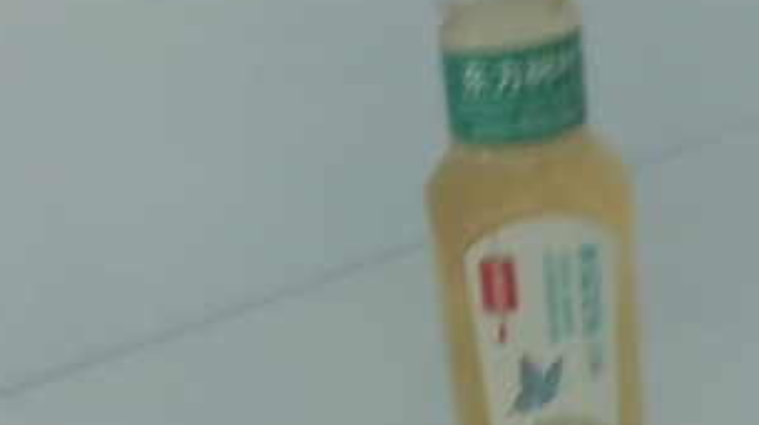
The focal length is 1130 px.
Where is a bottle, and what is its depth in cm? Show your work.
Pixel: (528, 187)
Edges: (437, 258), (629, 231)
Apparent size = √((629 − 437)² + (258 − 231)²) = 194 px
Actual size ≈ 5.5 cm
Depth = focal length × actual size / apparent size = 1130 × 5.5 / 194 = 32.0 cm
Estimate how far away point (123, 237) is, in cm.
56.8
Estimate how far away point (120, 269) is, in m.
0.573
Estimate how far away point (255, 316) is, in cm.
61.1
